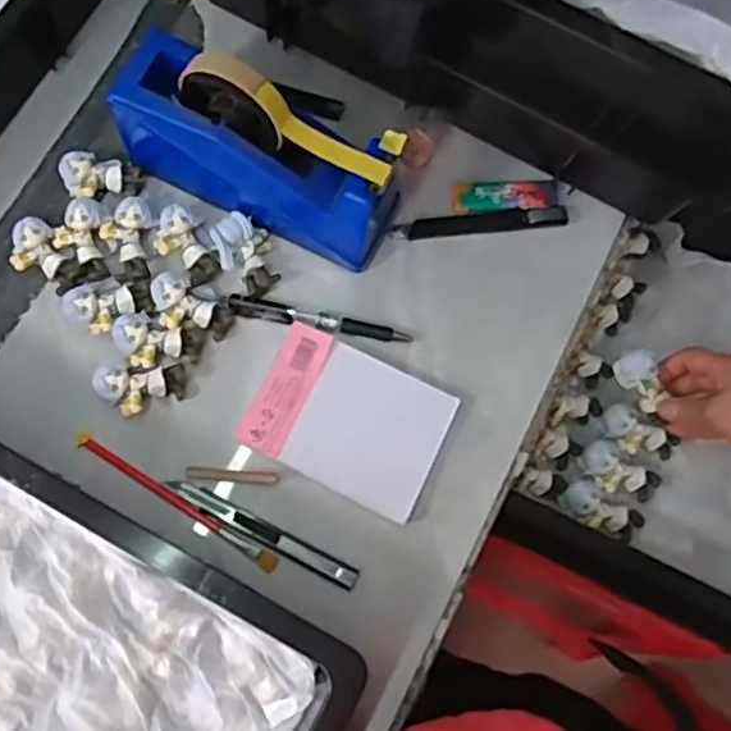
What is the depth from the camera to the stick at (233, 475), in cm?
51.5
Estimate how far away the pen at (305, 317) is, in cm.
55.0
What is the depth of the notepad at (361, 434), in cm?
52.9
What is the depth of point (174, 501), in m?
0.509
